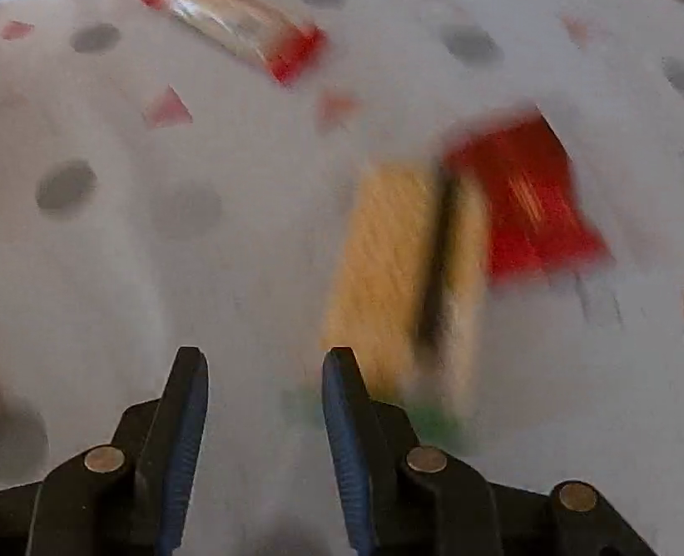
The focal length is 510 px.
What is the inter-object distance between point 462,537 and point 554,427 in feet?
0.347

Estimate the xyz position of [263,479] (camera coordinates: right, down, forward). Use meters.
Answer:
(-0.023, 0.064, 0.152)

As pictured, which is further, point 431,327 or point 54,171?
point 54,171

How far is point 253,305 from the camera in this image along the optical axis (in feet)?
0.600

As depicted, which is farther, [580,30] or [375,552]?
[580,30]

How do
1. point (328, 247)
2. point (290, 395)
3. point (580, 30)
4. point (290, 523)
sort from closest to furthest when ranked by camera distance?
1. point (290, 523)
2. point (290, 395)
3. point (328, 247)
4. point (580, 30)

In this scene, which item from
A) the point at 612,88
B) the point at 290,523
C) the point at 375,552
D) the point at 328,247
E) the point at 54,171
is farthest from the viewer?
the point at 612,88

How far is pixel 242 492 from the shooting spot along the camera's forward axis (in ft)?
0.492

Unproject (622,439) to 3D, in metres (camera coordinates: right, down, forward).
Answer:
(0.100, 0.058, 0.155)

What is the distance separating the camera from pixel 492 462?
15.4cm

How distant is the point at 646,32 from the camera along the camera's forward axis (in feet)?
0.863

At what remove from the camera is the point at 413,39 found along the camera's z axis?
255 millimetres

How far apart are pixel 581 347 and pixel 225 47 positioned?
23.0 centimetres

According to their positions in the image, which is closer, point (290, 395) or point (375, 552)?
point (375, 552)

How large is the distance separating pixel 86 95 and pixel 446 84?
192mm

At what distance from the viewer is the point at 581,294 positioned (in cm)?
18.2

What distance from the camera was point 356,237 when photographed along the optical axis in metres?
0.177

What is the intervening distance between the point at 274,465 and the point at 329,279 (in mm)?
70

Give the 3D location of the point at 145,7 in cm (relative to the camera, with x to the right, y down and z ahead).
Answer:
(-12.5, -17.6, 28.2)

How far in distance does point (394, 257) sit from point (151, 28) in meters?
0.218

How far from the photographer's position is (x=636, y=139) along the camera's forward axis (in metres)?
0.220

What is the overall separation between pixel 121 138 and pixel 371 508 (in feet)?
0.698

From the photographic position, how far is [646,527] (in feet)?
0.454
